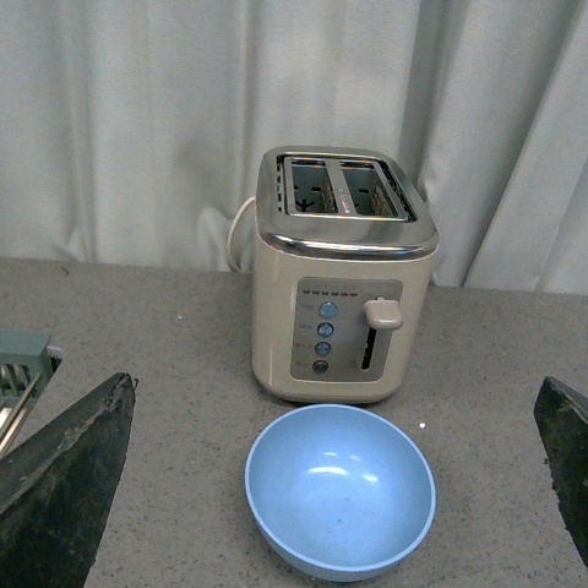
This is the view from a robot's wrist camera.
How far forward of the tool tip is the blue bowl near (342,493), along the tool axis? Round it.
Roughly 19 cm ahead of the tips.

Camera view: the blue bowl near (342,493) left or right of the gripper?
Right, as far as I can tell.

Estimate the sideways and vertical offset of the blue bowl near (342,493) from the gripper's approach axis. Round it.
It's 4 cm to the right and 27 cm down in the gripper's frame.

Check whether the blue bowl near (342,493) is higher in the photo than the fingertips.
No.

